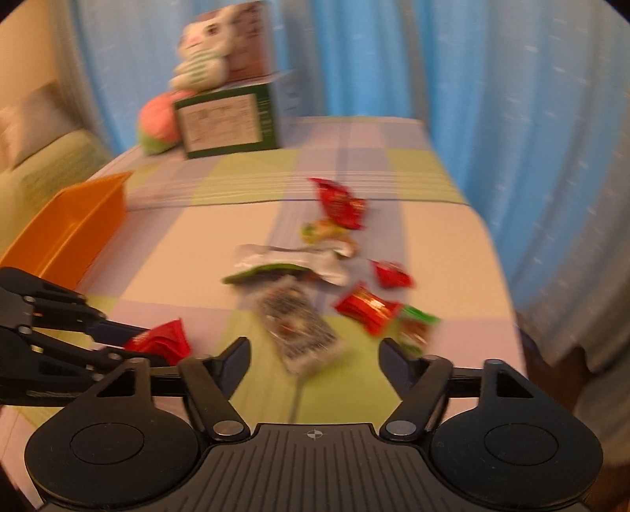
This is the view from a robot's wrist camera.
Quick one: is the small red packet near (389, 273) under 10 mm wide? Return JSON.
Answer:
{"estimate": false}
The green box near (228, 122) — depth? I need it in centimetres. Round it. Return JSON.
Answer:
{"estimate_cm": 47}
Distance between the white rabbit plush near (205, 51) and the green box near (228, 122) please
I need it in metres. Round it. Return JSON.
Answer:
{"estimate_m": 0.16}
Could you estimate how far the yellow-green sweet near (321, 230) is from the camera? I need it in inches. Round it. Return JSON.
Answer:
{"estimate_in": 12}
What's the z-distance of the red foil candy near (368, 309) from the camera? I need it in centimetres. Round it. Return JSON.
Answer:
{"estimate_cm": 22}
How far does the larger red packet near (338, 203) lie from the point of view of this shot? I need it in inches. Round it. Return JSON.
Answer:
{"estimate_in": 12}
